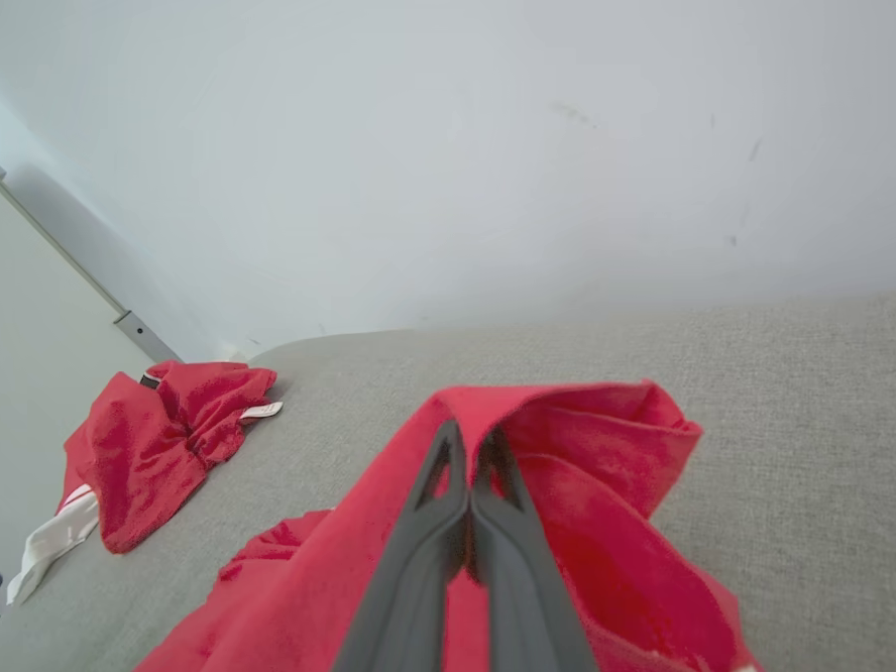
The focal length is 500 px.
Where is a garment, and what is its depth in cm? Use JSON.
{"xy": [158, 432], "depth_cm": 38.9}
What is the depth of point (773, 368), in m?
0.254
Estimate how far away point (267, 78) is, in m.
0.605
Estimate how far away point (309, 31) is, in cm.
54.4
